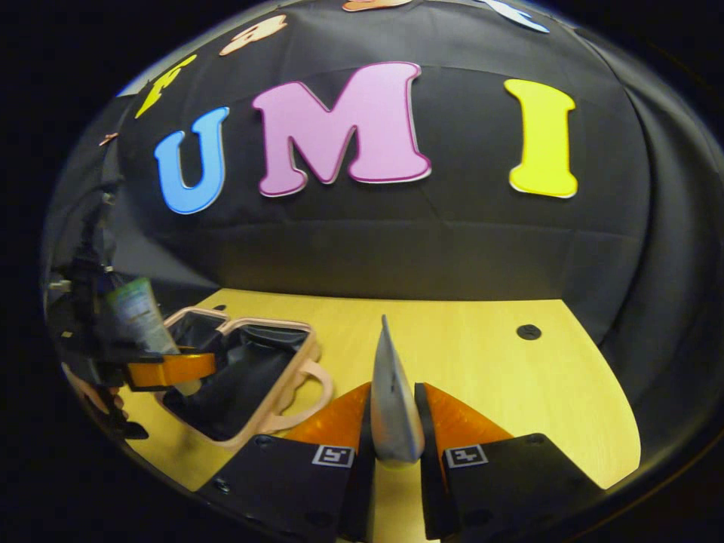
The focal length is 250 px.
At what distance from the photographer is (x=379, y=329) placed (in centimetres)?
49.8

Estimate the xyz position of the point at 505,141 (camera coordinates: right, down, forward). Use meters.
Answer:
(0.253, -0.280, 0.325)

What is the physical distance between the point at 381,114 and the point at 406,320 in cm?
48.1

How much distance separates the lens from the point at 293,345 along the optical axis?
16.91 inches

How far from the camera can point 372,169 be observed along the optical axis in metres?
0.411

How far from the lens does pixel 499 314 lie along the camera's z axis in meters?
0.466

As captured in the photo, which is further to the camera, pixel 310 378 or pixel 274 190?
pixel 274 190

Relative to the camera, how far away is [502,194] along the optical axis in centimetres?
37.9

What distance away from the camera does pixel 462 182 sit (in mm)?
389

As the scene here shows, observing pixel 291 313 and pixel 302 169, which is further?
pixel 291 313

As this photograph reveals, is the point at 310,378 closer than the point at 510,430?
No

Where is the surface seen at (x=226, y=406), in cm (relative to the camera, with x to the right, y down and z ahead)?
(-24.2, 25.3, 29.8)

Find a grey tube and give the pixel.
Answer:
[393, 399]

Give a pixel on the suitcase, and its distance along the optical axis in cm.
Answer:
[250,377], 37.7 cm

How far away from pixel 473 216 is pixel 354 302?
0.372 m

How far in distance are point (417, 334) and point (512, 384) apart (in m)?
0.222

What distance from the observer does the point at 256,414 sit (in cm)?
23.7

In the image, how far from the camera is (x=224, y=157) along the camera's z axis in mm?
442

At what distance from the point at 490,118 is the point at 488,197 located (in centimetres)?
18.4
